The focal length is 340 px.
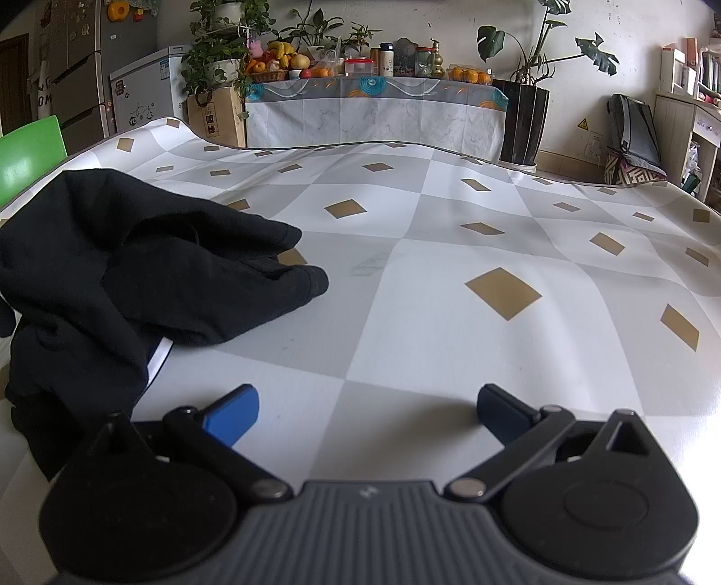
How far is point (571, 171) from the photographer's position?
5.065 feet

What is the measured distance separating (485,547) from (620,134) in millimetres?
1965

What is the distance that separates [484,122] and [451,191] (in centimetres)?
108.3

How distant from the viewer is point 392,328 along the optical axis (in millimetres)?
194

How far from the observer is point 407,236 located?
34.0 centimetres

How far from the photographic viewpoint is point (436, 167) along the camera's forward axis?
1.862 ft

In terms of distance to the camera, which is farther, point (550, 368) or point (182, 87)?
point (182, 87)

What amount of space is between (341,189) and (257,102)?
131.5 cm

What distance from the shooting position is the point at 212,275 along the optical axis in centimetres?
15.6

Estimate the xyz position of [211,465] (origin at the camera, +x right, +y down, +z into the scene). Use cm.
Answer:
(-3.5, 3.4, 6.3)

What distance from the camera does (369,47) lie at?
134.0 centimetres

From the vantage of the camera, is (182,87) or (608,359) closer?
(608,359)

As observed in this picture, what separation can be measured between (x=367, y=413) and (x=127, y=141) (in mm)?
898

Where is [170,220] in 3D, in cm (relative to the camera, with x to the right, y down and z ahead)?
(-9.6, -4.4, 13.8)

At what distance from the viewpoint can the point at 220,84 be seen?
48.83 inches

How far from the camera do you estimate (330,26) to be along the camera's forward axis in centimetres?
129.3

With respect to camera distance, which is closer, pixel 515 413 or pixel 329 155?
pixel 515 413

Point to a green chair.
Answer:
(32, 153)

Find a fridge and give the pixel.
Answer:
(86, 68)
